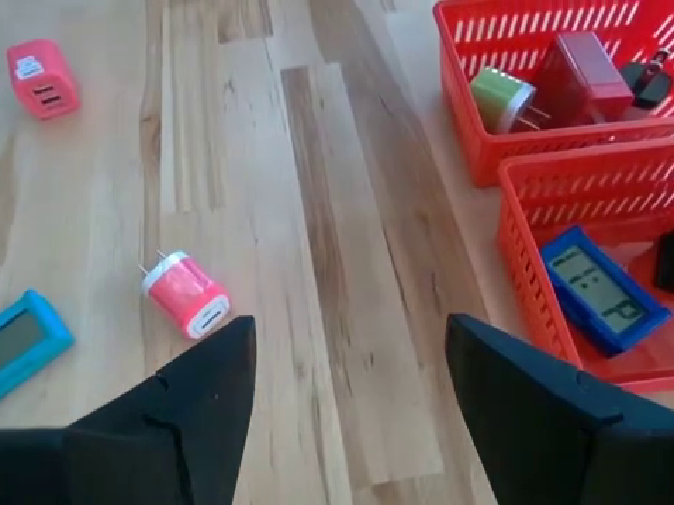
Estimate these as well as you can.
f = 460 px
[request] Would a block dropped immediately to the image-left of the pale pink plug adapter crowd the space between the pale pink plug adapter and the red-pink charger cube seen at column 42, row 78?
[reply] yes
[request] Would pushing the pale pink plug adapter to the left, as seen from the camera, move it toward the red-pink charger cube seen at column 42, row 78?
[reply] yes
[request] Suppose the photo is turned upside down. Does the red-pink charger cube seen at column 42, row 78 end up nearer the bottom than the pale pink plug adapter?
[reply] yes
